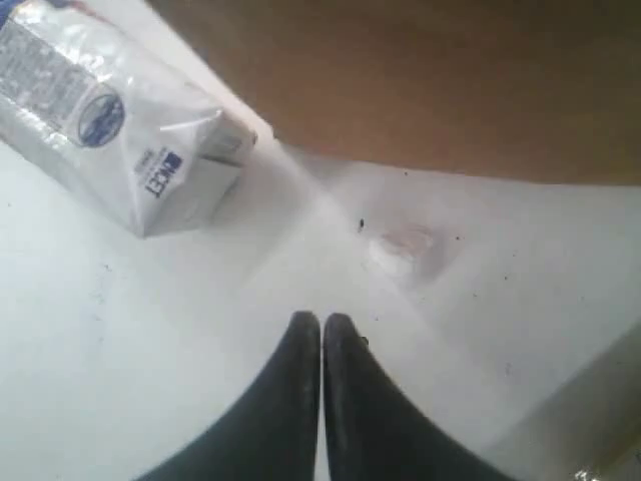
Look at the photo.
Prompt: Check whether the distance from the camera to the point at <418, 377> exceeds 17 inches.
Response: no

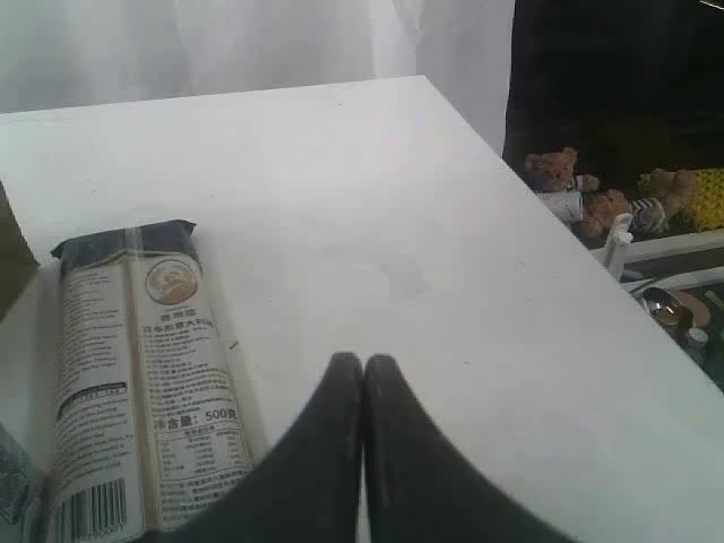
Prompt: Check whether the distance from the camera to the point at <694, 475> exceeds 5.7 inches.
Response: yes

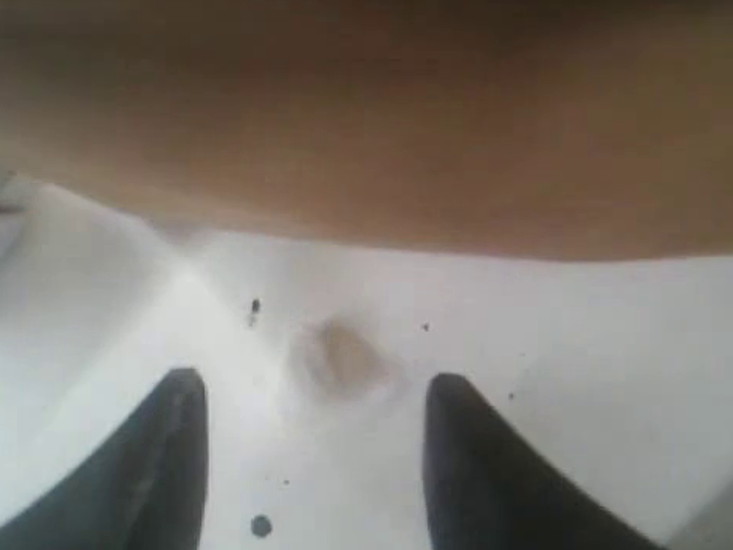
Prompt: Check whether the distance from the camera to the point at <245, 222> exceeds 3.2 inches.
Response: yes

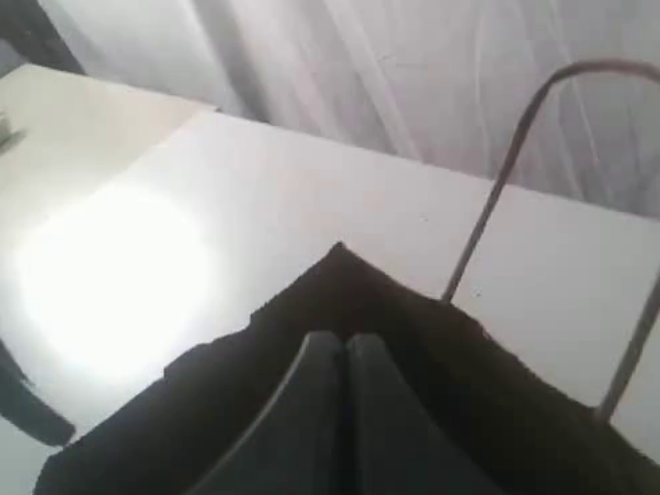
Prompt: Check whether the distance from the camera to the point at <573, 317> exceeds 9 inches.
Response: yes

